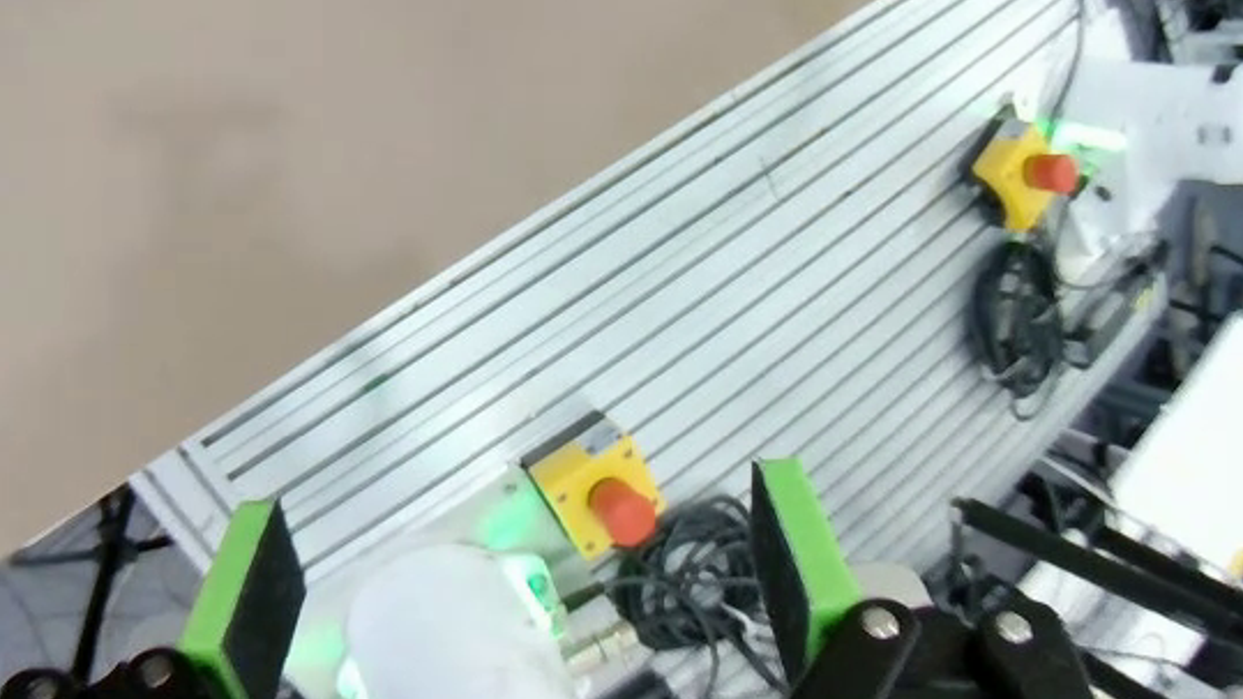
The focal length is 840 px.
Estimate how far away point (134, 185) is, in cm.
37.8
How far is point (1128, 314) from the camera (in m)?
0.794
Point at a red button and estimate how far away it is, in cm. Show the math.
Pixel: (628, 515)
Opposite edges: (605, 481), (644, 538)
Apparent size = √((644 - 605)² + (538 - 481)²) = 69 px
Physical size ≈ 4.9 cm
Depth = focal length × physical size / apparent size = 840 × 4.9 / 69 = 59.7 cm
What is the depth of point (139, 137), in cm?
37.5
